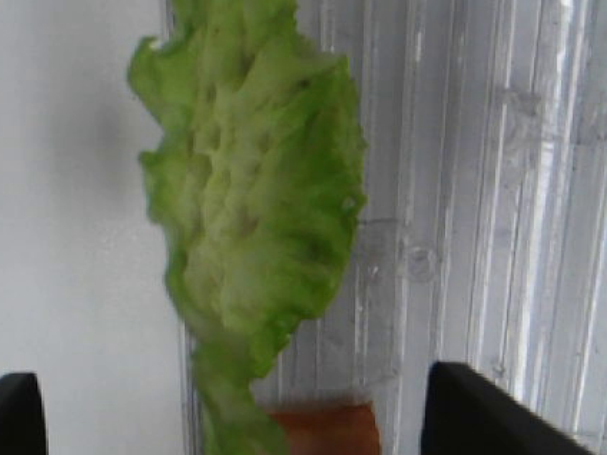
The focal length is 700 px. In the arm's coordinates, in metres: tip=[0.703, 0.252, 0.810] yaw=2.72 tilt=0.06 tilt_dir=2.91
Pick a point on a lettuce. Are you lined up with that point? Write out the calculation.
Lettuce: pixel (252, 176)
Going straight down, the gripper lands at: (207, 246)
Gap right in the image ≈ 0.009 m
Gap up in the image ≈ 0.027 m
Image right, in the arm's axes = (cos(yaw), sin(yaw)) = (cos(2.72), sin(2.72)) = (-0.912, 0.409)
Image up, in the arm's axes = (-sin(yaw), cos(yaw)) = (-0.409, -0.912)
Move = gap right · image right + gap up · image up = 0.009 · (-0.912, 0.409) + 0.027 · (-0.409, -0.912) = (-0.019, -0.021) m
Goal = tip + move = (0.703, 0.252) + (-0.019, -0.021) = (0.684, 0.231) m
Length of the move = √((-0.019)² + (-0.021)²) = 0.028 m
Lined up (within 0.02 m)? 0.028 ≥ 0.02, so no
